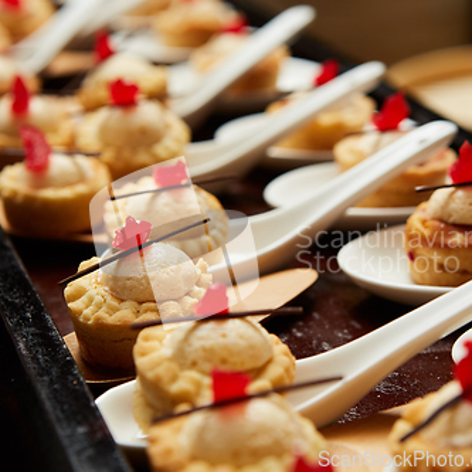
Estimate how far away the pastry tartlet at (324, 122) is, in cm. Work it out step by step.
Edge pixels: (266, 111), (375, 111)
Physical size parallel to the image plane ~ 4.9 cm
Size in pixels = 375 - 266 = 109 px
Focal length ~ 1380 px
Depth = focal length * physical size / size in pixels = 1380 * 4.9 / 109 = 62.0 cm
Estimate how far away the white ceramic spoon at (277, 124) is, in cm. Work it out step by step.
Edge pixels: (189, 166), (382, 75)
Physical size parallel to the image plane ~ 9.2 cm
Size in pixels = sqrt((382 - 189)**2 + (166 - 75)**2) = 213 px
Depth = focal length * physical size / size in pixels = 1380 * 9.2 / 213 = 59.6 cm
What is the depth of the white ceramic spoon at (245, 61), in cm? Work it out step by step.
Edge pixels: (179, 116), (312, 7)
Physical size parallel to the image plane ~ 8.4 cm
Size in pixels = sqrt((312 - 179)**2 + (116 - 7)**2) = 172 px
Depth = focal length * physical size / size in pixels = 1380 * 8.4 / 172 = 67.4 cm
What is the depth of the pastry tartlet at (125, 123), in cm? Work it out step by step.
Edge pixels: (108, 85), (186, 144)
Physical size parallel to the image plane ~ 4.2 cm
Size in pixels = sqrt((186 - 108)**2 + (144 - 85)**2) = 98 px
Depth = focal length * physical size / size in pixels = 1380 * 4.2 / 98 = 59.1 cm
